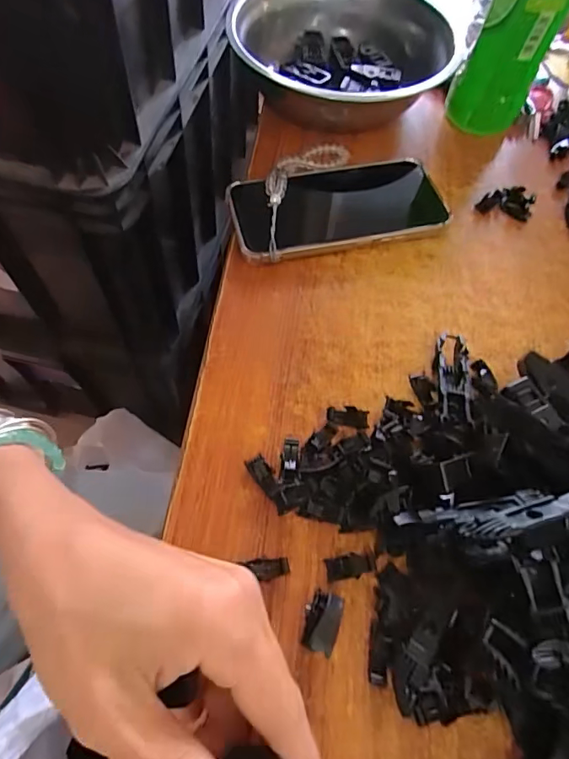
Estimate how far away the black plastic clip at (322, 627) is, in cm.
23.7
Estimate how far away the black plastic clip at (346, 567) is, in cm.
25.5
